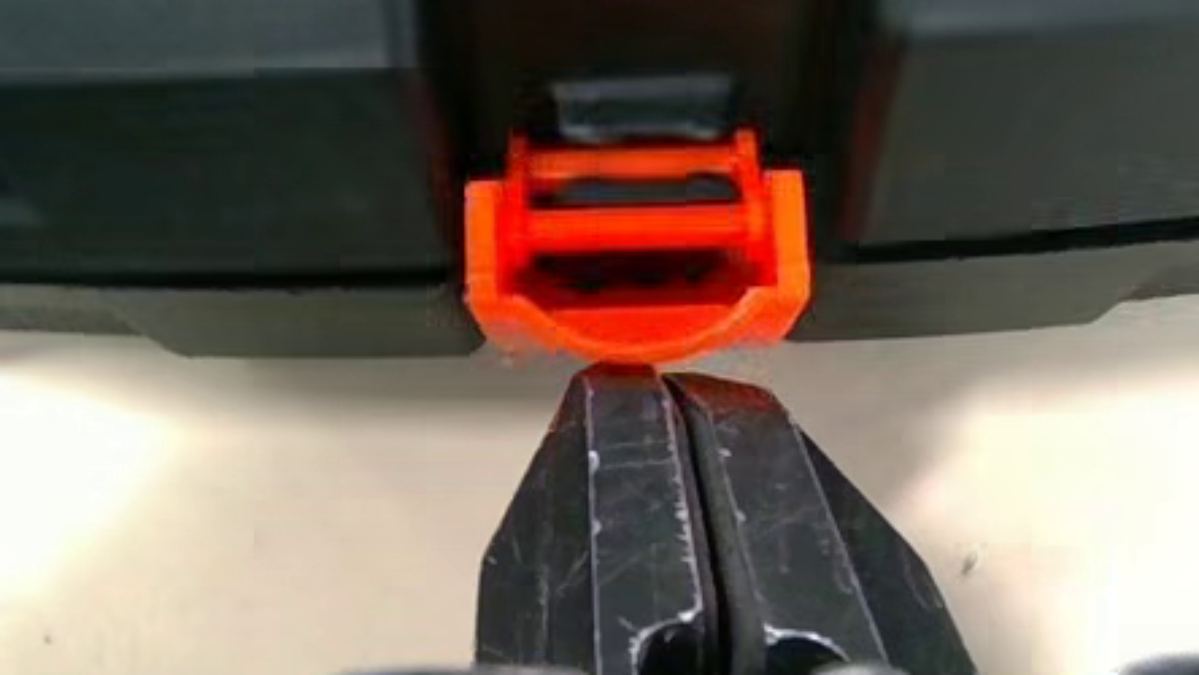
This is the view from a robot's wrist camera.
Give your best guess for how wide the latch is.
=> 1.8 centimeters
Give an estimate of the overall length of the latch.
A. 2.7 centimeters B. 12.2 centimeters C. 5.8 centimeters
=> A
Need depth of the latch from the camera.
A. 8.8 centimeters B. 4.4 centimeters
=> A
